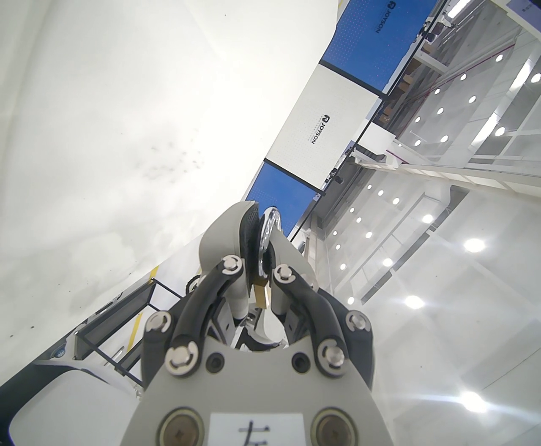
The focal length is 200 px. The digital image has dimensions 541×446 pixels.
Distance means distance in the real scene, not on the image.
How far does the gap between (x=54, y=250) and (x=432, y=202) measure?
398.03 inches

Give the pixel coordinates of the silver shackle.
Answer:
(269, 226)

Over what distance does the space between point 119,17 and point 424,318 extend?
8861mm

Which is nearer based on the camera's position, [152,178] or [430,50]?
[152,178]

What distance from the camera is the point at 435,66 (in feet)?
26.84

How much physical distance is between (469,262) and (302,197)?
21.360 ft

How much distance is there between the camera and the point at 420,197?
806.8cm

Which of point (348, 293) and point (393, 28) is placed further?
point (348, 293)

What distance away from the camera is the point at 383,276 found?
8.16 m

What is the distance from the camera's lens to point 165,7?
0.386ft

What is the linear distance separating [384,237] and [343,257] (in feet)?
7.20

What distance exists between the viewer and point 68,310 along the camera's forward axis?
0.22m

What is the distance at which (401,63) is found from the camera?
7.132ft

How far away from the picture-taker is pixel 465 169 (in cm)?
615.7

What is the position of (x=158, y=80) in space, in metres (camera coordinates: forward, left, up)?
(0.150, 0.081, 0.111)

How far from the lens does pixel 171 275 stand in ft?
8.38

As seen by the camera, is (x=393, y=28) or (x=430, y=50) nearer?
(x=393, y=28)

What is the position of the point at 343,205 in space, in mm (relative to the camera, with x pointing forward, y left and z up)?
(11270, -4472, 1039)
